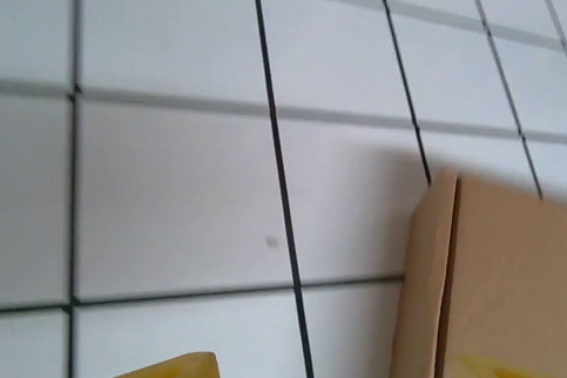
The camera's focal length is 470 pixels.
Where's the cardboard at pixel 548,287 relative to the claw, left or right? right
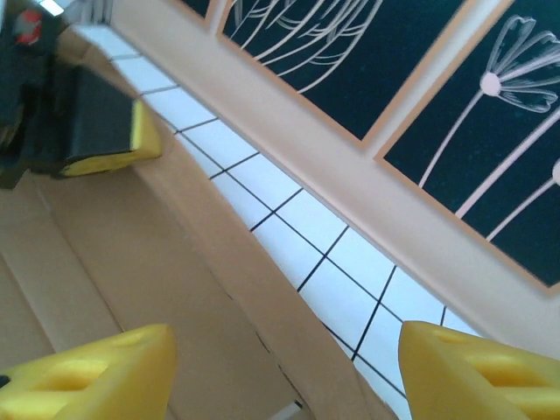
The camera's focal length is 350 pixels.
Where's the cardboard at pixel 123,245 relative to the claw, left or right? left
